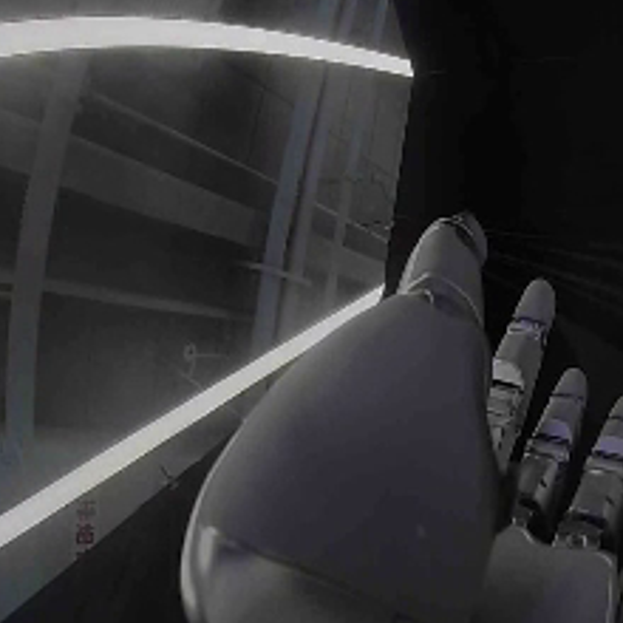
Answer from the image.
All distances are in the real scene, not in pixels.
The estimated distance from pixel (259, 38) to pixel (179, 352) is 4.8 feet.
The estimated distance from pixel (157, 123) to pixel (137, 83) is 0.7 feet.
The estimated distance from pixel (103, 168) to pixel (409, 193) is 4.9 feet.
Of pixel (259, 38) and pixel (157, 123), the one farther from the camera is pixel (157, 123).
